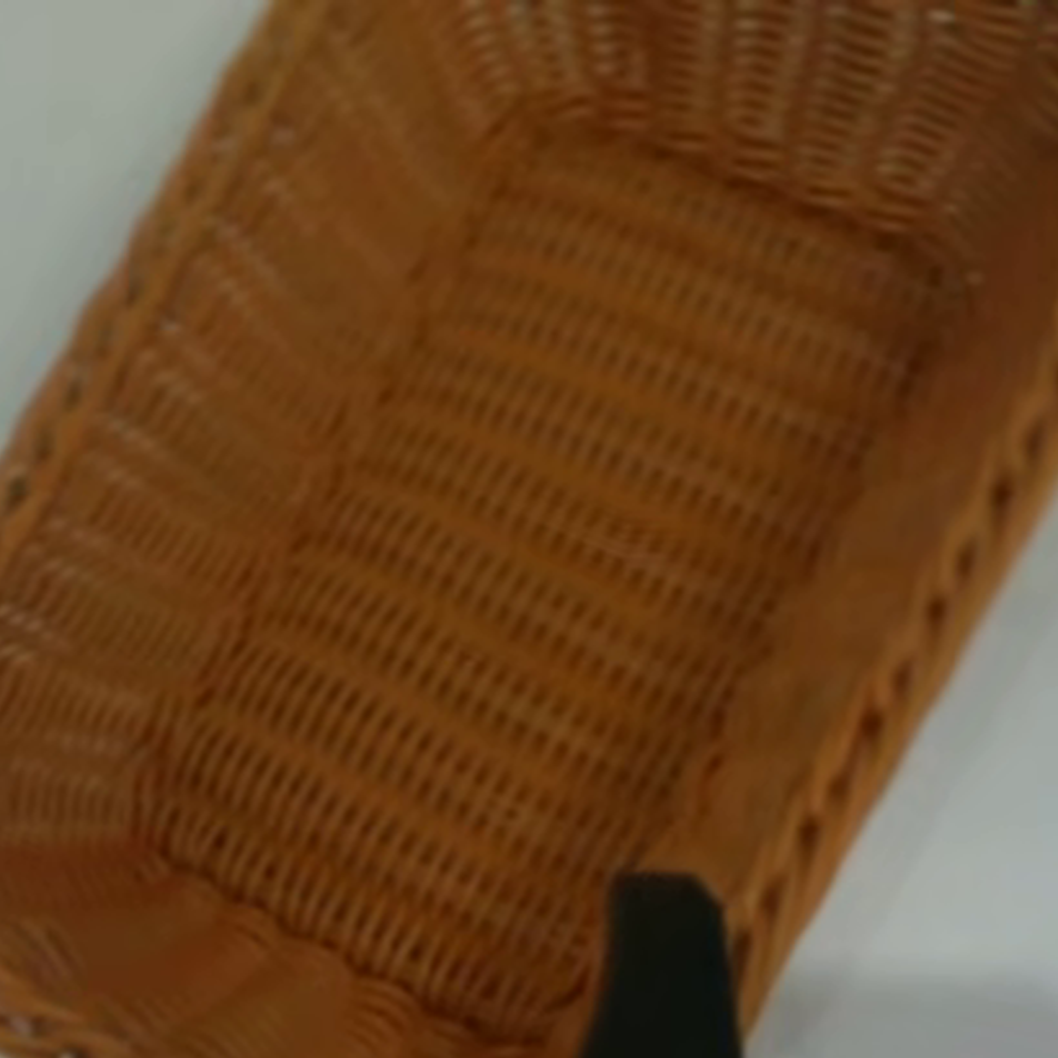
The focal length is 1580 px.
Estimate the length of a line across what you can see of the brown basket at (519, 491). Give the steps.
Actual span ≈ 20.3 cm
Edge pixels: (119, 269), (914, 724)
Span in pixels = √((914 - 119)² + (724 - 269)²) = 916 px
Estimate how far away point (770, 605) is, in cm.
39.1
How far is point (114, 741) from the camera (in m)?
0.404
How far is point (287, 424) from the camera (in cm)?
40.9
